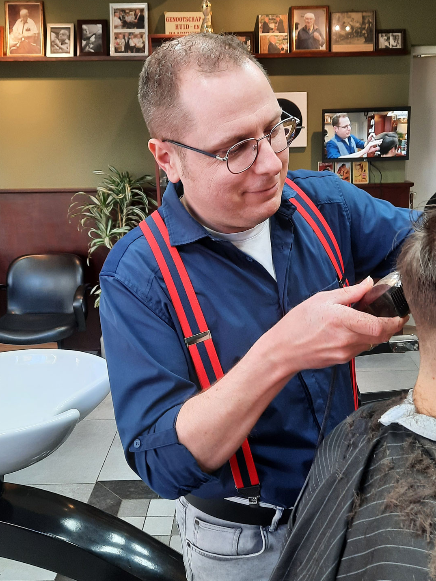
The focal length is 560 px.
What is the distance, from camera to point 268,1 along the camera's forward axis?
4291 mm

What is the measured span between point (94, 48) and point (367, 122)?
7.34ft

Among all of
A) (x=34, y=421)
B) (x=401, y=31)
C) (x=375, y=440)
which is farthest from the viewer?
(x=401, y=31)

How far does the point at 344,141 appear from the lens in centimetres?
443

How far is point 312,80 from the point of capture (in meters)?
4.41

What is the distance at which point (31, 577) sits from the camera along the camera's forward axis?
2262 millimetres

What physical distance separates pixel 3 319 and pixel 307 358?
3.69 metres

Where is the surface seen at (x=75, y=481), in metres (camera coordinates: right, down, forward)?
(-0.72, 0.97, 2.89)

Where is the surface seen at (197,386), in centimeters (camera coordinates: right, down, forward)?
(-4, 19, 108)

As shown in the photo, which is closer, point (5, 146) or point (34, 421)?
point (34, 421)

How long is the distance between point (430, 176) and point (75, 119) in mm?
3050

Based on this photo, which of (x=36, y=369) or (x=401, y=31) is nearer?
(x=36, y=369)

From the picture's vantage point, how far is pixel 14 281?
435 centimetres

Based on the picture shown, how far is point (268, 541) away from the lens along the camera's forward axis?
1091 millimetres

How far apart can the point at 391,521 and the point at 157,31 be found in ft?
14.4

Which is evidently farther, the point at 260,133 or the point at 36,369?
the point at 36,369

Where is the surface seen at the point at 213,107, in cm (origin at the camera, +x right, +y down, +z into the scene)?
(-1, -33, 101)

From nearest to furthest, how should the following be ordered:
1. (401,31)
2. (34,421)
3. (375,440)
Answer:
(375,440), (34,421), (401,31)

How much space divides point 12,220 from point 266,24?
2.57m

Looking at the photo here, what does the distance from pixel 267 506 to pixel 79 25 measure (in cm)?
431

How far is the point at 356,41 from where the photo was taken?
4.27 metres

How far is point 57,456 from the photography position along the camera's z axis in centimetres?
315

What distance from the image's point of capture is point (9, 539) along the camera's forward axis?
4.43ft
